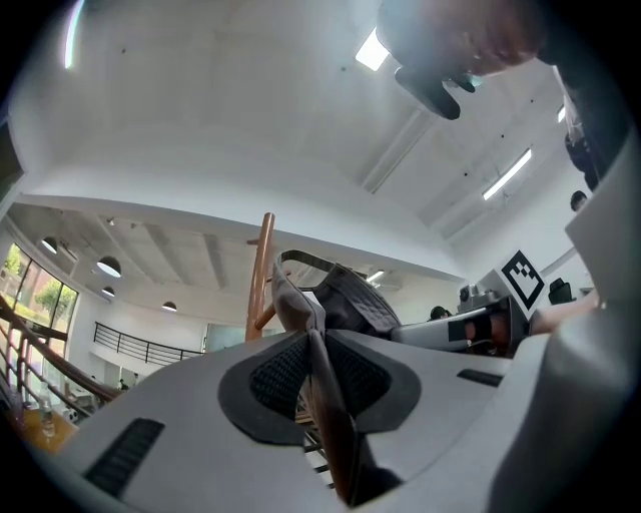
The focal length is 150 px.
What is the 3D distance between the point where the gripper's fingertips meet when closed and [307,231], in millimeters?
1118

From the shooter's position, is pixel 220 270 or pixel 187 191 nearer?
pixel 187 191

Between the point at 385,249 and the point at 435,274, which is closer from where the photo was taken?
the point at 385,249

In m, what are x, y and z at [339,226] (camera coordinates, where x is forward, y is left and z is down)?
(1.432, -0.190, -0.293)

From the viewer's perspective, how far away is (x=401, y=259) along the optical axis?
63.70 inches

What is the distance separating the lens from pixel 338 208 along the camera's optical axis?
1.613 meters

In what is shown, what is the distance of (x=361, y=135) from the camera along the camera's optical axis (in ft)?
5.487

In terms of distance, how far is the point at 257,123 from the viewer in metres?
1.478

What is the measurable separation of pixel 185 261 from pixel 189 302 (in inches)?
71.45

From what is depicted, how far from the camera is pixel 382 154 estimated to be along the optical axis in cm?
185.3

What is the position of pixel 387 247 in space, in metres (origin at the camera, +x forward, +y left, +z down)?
(1.608, -0.759, -0.104)

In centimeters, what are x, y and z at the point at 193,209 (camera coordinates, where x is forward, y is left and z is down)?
(83.8, 86.2, -32.6)

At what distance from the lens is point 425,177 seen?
6.672 feet

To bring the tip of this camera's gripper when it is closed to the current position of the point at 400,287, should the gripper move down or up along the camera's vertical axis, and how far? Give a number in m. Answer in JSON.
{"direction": "down", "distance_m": 0.851}

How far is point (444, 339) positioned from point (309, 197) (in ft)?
5.164

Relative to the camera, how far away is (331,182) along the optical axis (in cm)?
186.1

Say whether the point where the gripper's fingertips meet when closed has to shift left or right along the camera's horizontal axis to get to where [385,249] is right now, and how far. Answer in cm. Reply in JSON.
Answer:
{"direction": "right", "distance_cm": 70.6}

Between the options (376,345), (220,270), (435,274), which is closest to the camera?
(376,345)

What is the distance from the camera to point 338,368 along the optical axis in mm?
91

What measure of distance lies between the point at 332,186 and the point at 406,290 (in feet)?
12.145

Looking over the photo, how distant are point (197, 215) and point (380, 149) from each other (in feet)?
7.657

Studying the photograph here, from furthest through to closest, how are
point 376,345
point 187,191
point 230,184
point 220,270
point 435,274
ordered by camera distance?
point 220,270 → point 435,274 → point 230,184 → point 187,191 → point 376,345

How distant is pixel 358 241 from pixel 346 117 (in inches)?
63.59

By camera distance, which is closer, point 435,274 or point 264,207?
point 264,207

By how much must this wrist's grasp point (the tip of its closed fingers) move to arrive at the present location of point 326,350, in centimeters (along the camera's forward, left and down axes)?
(-1.0, 0.3, 1.4)

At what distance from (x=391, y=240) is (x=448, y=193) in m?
1.928

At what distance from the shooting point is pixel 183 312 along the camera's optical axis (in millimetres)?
3894
